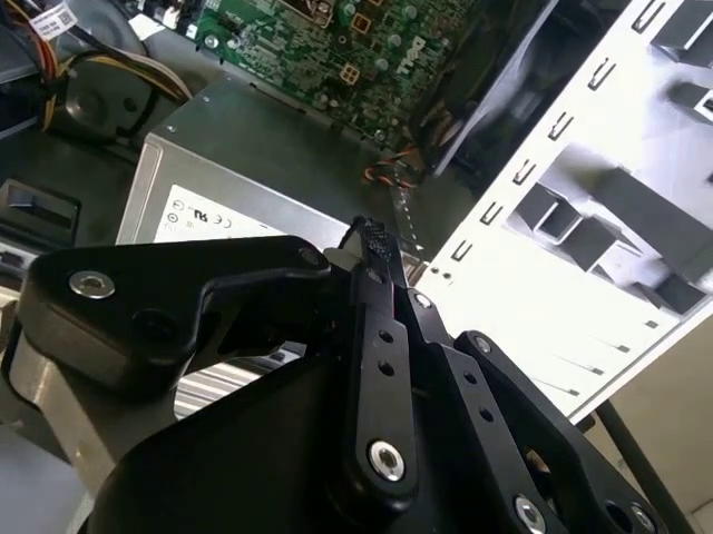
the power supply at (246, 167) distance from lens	20.8 centimeters.
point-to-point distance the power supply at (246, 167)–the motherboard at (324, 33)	14.3 centimeters.
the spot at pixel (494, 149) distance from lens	19.6 centimeters.
